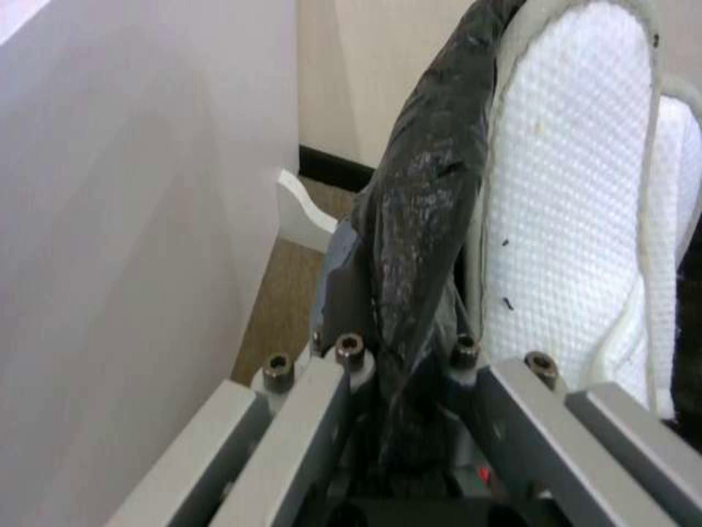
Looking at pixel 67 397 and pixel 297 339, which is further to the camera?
pixel 297 339

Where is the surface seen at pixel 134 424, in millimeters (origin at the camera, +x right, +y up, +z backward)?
(-160, -91, -266)

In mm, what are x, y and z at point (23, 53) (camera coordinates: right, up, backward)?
(-127, 61, -141)

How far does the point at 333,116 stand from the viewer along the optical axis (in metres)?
0.579

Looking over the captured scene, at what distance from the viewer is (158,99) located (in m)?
0.222

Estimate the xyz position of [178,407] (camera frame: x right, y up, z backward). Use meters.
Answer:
(-0.160, -0.103, -0.337)

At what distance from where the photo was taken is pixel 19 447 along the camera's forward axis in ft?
0.562

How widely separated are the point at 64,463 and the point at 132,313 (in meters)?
0.072

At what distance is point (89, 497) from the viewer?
23.1 cm

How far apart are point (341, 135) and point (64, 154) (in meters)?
0.467

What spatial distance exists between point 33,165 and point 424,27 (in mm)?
421

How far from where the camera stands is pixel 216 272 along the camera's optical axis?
0.362 metres

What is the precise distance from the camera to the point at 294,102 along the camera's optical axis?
0.530 m

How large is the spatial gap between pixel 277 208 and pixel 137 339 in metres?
0.318

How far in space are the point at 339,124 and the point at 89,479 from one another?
0.474 metres

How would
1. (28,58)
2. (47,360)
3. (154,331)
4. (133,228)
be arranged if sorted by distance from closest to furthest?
(28,58)
(47,360)
(133,228)
(154,331)

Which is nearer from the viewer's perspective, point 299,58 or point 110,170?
point 110,170

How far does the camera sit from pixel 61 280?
0.176 m

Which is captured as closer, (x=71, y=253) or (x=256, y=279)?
(x=71, y=253)

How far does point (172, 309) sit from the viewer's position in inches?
11.36

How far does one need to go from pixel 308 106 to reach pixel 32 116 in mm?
456

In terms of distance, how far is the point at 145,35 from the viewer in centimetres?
20.1

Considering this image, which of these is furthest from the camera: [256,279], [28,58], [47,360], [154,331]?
[256,279]
